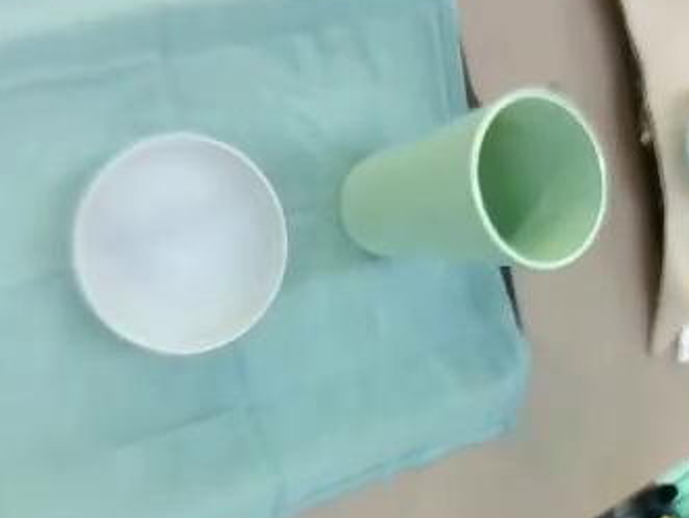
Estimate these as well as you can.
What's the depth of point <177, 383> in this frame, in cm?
About 44.0 centimeters.

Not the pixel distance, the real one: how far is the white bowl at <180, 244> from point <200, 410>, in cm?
My estimate is 10.2 centimeters.

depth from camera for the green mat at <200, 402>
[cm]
Its depth is about 44.6 centimeters.

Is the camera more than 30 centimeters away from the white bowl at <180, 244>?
Yep.

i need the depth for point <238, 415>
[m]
Around 0.455 meters.

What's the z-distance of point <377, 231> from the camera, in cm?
Depth: 44.6 centimeters.

